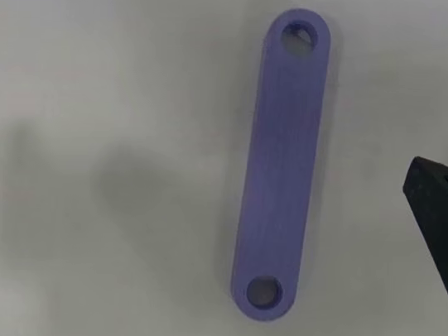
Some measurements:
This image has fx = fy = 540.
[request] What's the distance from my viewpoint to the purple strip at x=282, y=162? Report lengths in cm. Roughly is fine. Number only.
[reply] 15
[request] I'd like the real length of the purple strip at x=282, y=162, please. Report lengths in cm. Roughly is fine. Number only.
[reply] 9
